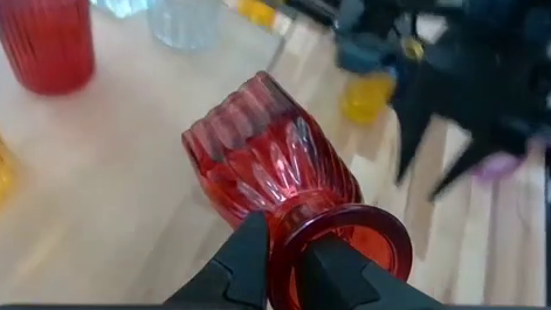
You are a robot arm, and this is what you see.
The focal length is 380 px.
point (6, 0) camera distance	202 mm
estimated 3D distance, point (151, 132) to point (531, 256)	558 mm
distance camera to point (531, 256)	559 mm
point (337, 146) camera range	534 mm
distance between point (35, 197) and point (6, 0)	121 mm
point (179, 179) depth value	280 mm
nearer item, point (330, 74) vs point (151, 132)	Point (151, 132)
